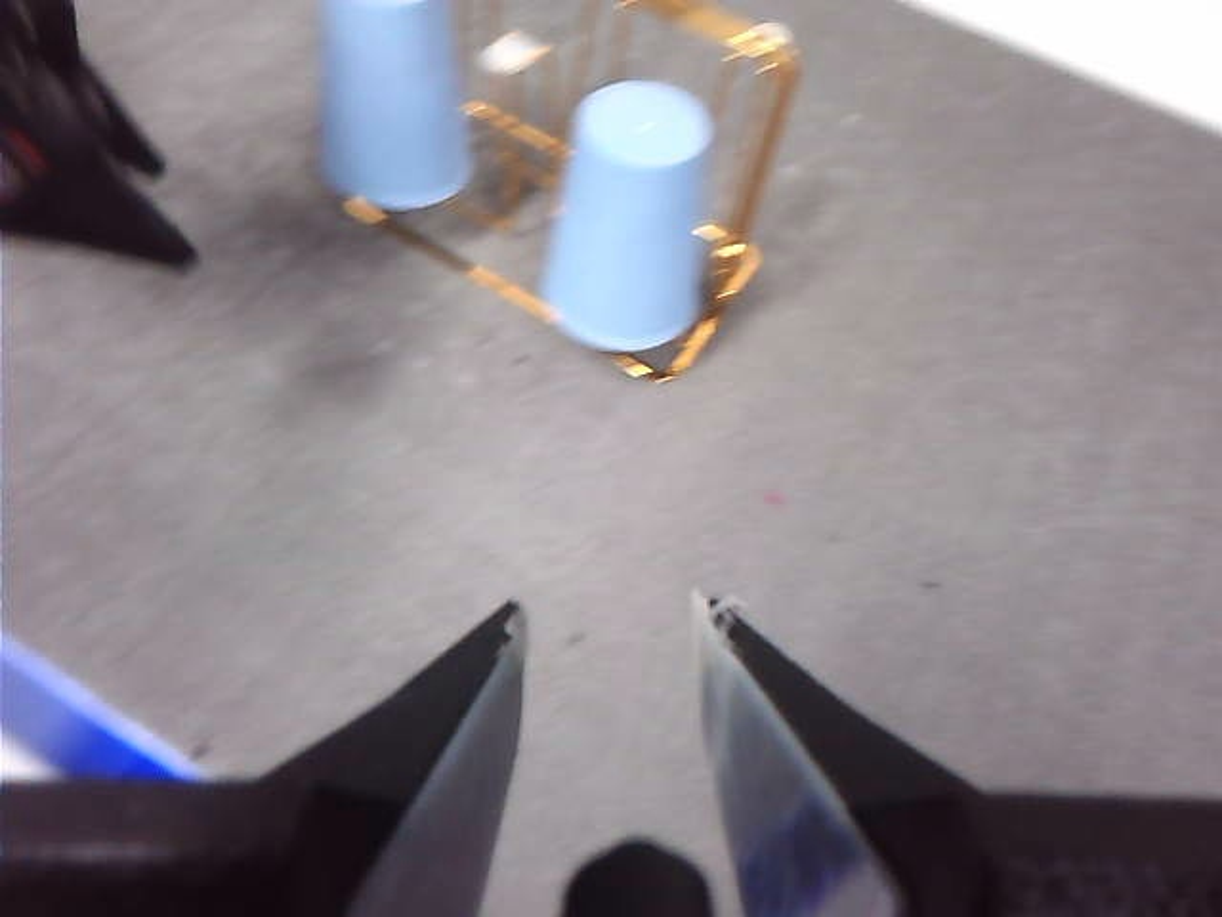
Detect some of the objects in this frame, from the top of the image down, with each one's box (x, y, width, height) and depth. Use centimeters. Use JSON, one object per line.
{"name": "light blue cup", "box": [323, 0, 151, 210], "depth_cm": 42.4}
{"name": "gold wire rack", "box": [342, 0, 458, 382], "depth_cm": 60.2}
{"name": "light blue cup", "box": [542, 80, 172, 272], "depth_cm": 40.1}

